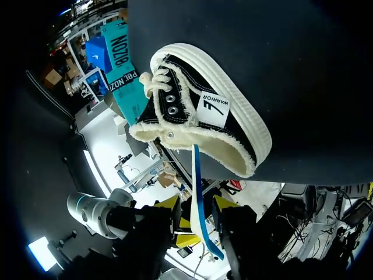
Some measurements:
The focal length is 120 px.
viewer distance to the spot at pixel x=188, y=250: 2.122 meters.
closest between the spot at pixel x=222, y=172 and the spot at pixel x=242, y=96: The spot at pixel x=242, y=96.
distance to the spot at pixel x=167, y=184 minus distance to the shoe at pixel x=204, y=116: 1.779 meters.
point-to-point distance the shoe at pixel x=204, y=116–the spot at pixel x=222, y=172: 0.243 meters.
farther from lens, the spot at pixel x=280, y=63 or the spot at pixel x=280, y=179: The spot at pixel x=280, y=179.
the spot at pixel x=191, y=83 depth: 0.138 meters.
